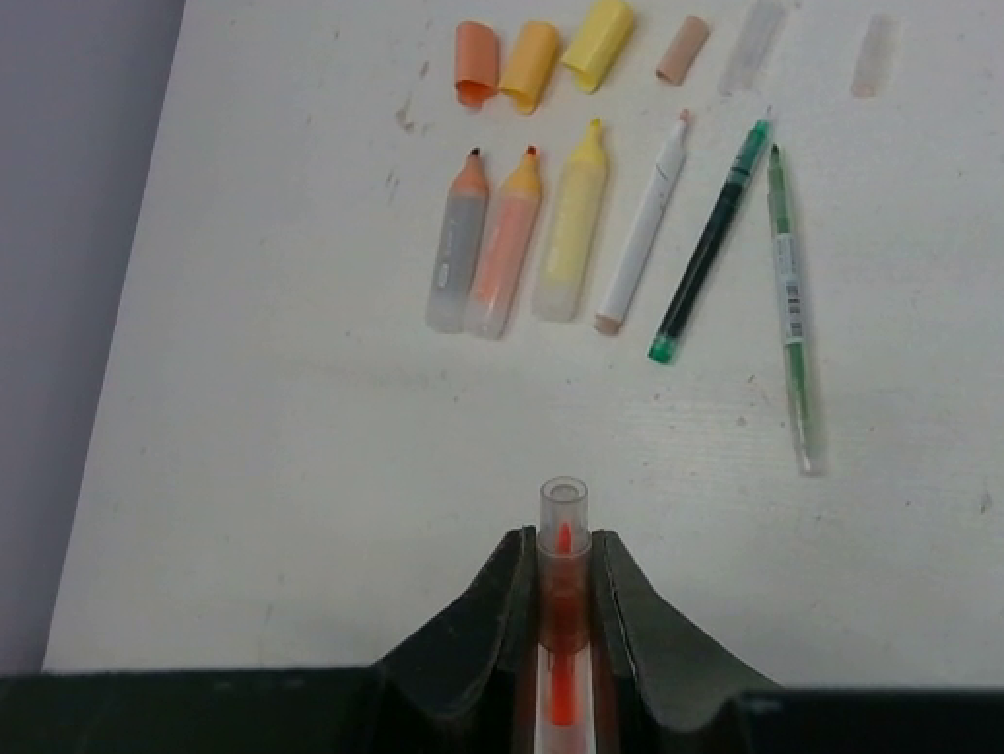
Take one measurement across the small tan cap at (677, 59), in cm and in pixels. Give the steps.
Actual size ≈ 3.3 cm
Opposite edges: (665, 81), (700, 20)
Size in pixels = √((700 − 665)² + (81 − 20)²) = 70 px
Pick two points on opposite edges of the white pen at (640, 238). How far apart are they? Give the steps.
Actual size ≈ 11.3 cm
Opposite edges: (604, 333), (689, 112)
Size in pixels = √((689 − 604)² + (333 − 112)²) = 237 px
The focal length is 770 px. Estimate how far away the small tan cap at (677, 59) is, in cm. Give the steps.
Distance from the camera = focal length × actual size / size in pixels = 770 × 3.3 / 70 = 36.3 cm
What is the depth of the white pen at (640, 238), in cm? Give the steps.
Distance from the camera = focal length × actual size / size in pixels = 770 × 11.3 / 237 = 36.7 cm
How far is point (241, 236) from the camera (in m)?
0.542
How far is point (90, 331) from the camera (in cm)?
64.4
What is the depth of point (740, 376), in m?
0.327
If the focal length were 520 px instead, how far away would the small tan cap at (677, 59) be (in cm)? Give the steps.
Distance from the camera = focal length × actual size / size in pixels = 520 × 3.3 / 70 = 24.5 cm
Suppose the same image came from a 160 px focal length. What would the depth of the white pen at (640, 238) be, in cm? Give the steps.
Distance from the camera = focal length × actual size / size in pixels = 160 × 11.3 / 237 = 7.6 cm
